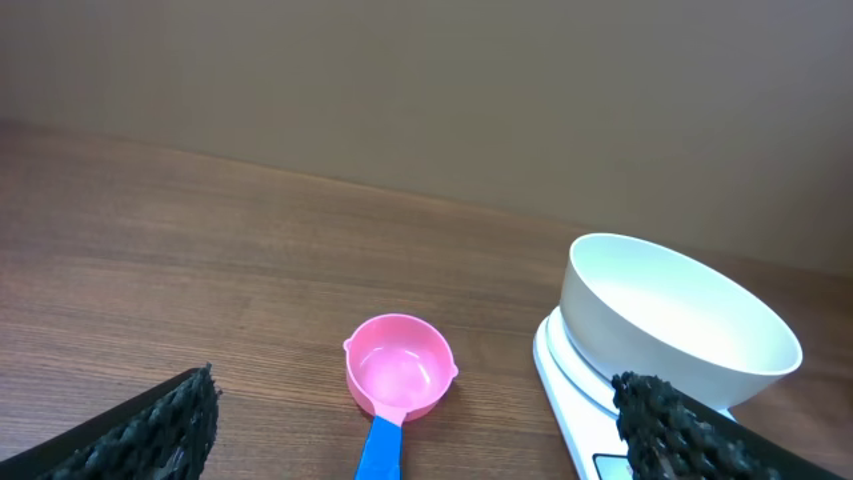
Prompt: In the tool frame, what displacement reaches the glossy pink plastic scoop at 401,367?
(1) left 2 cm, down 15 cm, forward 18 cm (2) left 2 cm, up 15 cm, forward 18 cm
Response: (1) left 2 cm, down 15 cm, forward 18 cm

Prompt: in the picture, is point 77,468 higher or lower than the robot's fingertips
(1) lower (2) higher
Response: (1) lower

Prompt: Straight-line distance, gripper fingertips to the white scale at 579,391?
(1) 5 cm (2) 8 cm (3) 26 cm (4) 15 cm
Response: (3) 26 cm

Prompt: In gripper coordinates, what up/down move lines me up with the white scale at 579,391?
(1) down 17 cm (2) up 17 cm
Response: (1) down 17 cm

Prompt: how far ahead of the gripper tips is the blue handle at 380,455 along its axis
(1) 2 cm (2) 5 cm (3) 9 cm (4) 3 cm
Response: (3) 9 cm

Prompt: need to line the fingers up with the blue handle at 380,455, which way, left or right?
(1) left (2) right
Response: (1) left

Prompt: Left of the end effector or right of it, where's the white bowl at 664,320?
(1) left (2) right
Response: (2) right

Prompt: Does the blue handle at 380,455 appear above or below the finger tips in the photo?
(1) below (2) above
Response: (1) below

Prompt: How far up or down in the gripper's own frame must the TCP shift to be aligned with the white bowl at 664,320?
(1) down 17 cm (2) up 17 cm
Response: (1) down 17 cm

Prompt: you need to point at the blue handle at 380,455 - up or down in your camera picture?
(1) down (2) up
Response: (1) down

